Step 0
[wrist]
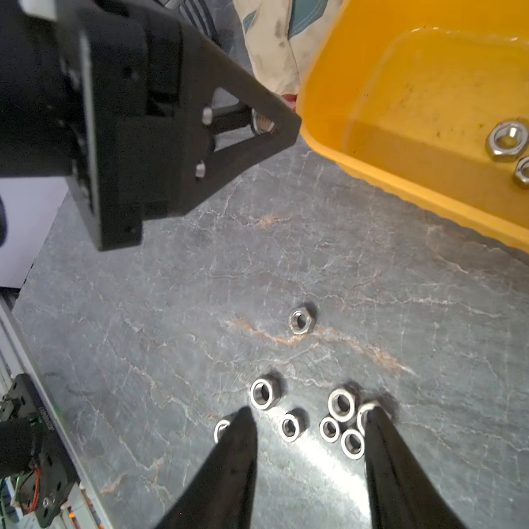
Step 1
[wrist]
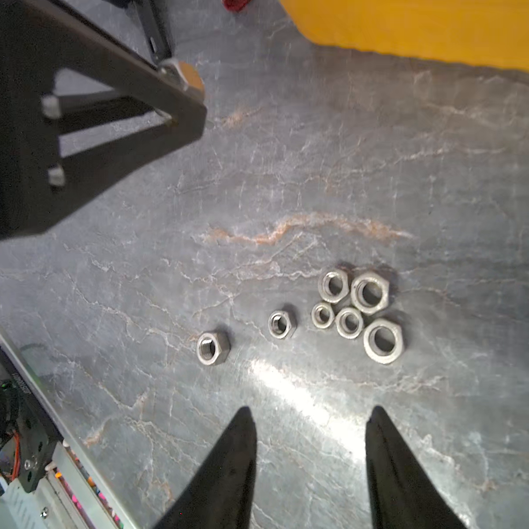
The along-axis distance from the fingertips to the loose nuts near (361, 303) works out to 9 cm.
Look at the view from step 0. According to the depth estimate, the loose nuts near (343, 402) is 23 cm from the camera.
